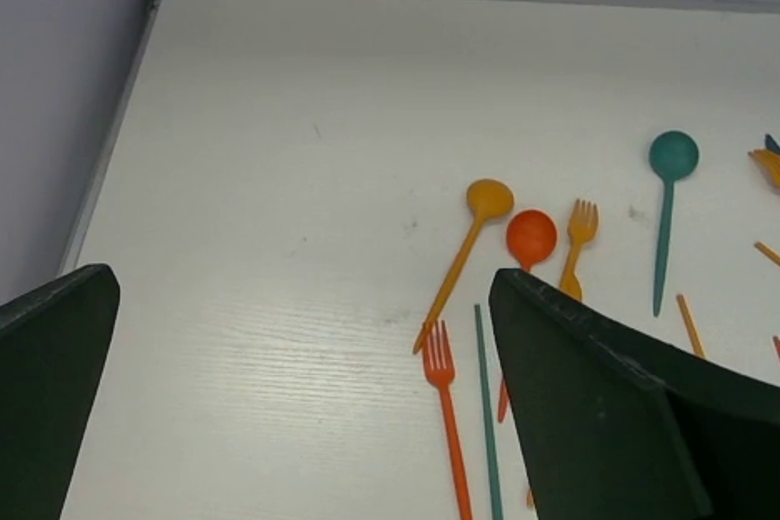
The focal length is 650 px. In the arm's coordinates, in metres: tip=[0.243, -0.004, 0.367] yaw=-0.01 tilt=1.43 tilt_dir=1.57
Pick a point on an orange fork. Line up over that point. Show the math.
Orange fork: at (439, 365)
Spot straight below the gripper: (341, 498)
Gap right in the image ≈ 0.075 m
Gap up in the image ≈ 0.094 m
Image right, in the arm's axes = (cos(yaw), sin(yaw)) = (cos(-0.01), sin(-0.01)) = (1.000, -0.010)
Image up, in the arm's axes = (-sin(yaw), cos(yaw)) = (0.010, 1.000)
Move = gap right × image right + gap up × image up = 0.075 × (1.000, -0.010) + 0.094 × (0.010, 1.000) = (0.076, 0.093) m
Goal = tip + move = (0.243, -0.004) + (0.076, 0.093) = (0.319, 0.089) m
Length of the move = √(0.076² + 0.093²) = 0.120 m
Already lined up (within 0.02 m)? 0.120 ≥ 0.02, so no
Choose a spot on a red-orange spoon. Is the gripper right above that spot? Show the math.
Red-orange spoon: at (530, 229)
Spot straight below the gripper: (341, 498)
Gap right in the image ≈ 0.156 m
Gap up in the image ≈ 0.202 m
Image right, in the arm's axes = (cos(yaw), sin(yaw)) = (cos(-0.01), sin(-0.01)) = (1.000, -0.010)
Image up, in the arm's axes = (-sin(yaw), cos(yaw)) = (0.010, 1.000)
Move = gap right × image right + gap up × image up = 0.156 × (1.000, -0.010) + 0.202 × (0.010, 1.000) = (0.158, 0.200) m
Goal = tip + move = (0.243, -0.004) + (0.158, 0.200) = (0.401, 0.196) m
Length of the move = √(0.158² + 0.200²) = 0.255 m
Lined up (within 0.02 m)? 0.255 ≥ 0.02, so no
